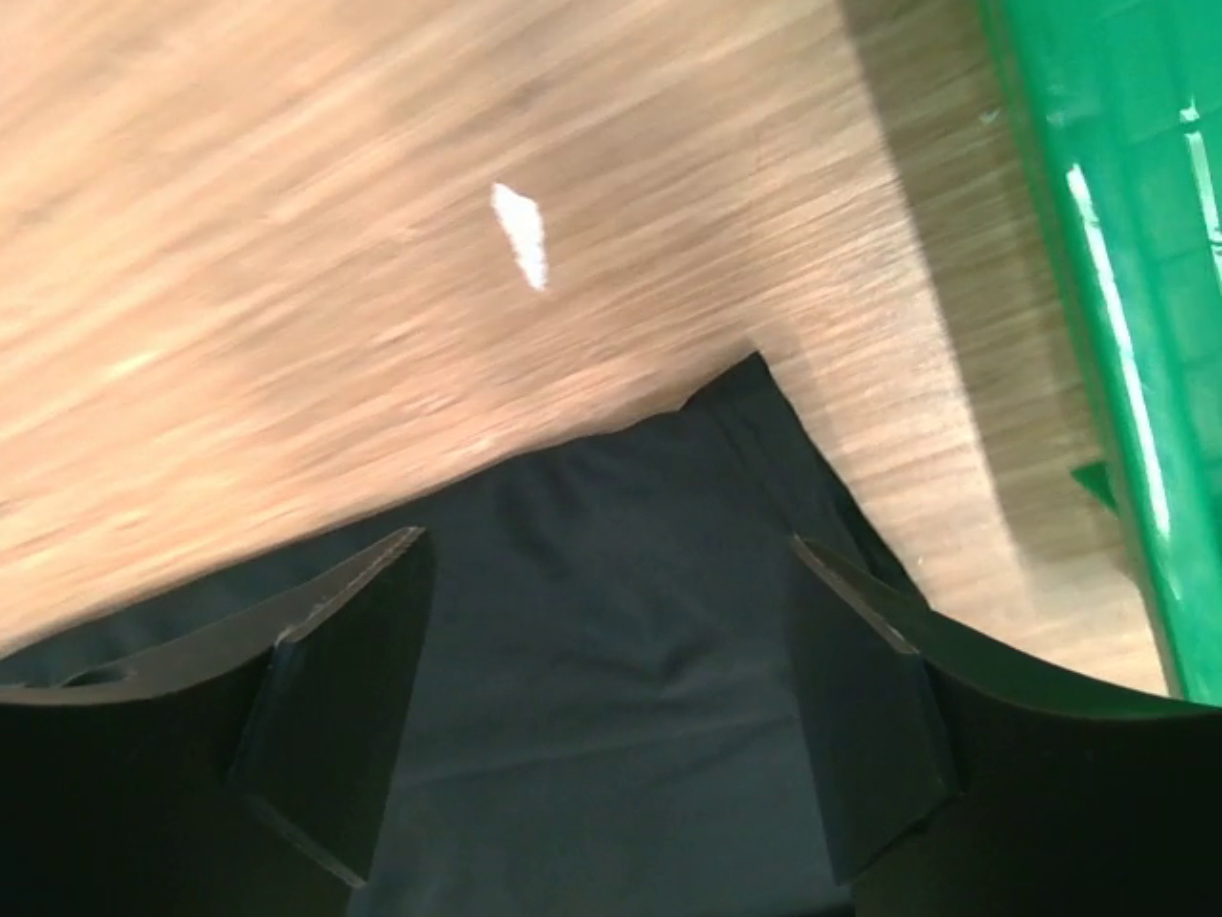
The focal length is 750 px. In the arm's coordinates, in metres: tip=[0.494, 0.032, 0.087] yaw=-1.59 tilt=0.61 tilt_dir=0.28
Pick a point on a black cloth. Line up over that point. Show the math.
Black cloth: pixel (604, 753)
Going straight down, the gripper lands at: (652, 454)
Offset right in the picture: about -0.014 m
Offset up in the picture: about -0.107 m
Picture right, in the arm's axes = (cos(yaw), sin(yaw)) = (cos(-1.59), sin(-1.59)) = (-0.019, -1.000)
Picture up, in the arm's axes = (-sin(yaw), cos(yaw)) = (1.000, -0.019)
Move = offset right * picture right + offset up * picture up = -0.014 * (-0.019, -1.000) + (-0.107) * (1.000, -0.019) = (-0.107, 0.016) m
Target = tip + move = (0.494, 0.032) + (-0.107, 0.016) = (0.387, 0.048) m
Length of the move = sqrt((-0.107)^2 + 0.016^2) = 0.108 m
Lined up already (within 0.02 m)? 0.108 >= 0.02, so no
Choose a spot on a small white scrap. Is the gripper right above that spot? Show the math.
Small white scrap: pixel (520, 214)
Going straight down, the gripper lands at: (652, 454)
Offset right in the picture: about -0.037 m
Offset up in the picture: about 0.065 m
Picture right, in the arm's axes = (cos(yaw), sin(yaw)) = (cos(-1.59), sin(-1.59)) = (-0.019, -1.000)
Picture up, in the arm's axes = (-sin(yaw), cos(yaw)) = (1.000, -0.019)
Move = offset right * picture right + offset up * picture up = -0.037 * (-0.019, -1.000) + 0.065 * (1.000, -0.019) = (0.066, 0.036) m
Target = tip + move = (0.494, 0.032) + (0.066, 0.036) = (0.560, 0.068) m
Length of the move = sqrt(0.066^2 + 0.036^2) = 0.075 m
Lined up (within 0.02 m)? 0.075 >= 0.02, so no
